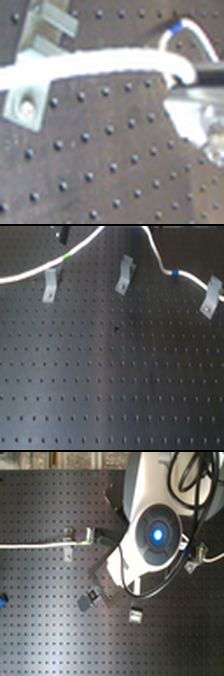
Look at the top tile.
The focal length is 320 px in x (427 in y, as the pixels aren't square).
Query: Camera-to-clip at 43,43 range?
Result: roughly 21.0 cm
Query: Looking at this photo, what's the depth of the point at 115,121?
Result: roughly 28.1 cm
Query: what depth is the point at 159,79 at
Result: roughly 31.6 cm
Query: Along the viewing direction, how far away is the point at 73,88?
Result: roughly 25.6 cm
Query: how far away is the point at 73,88 from the clip at 43,43
Result: roughly 5.2 cm
Query: How far is the point at 135,13 from where the picture was taken?
Result: roughly 29.6 cm
Query: Between the point at 91,144 and the point at 106,40, how far is it?
Result: roughly 6.9 cm
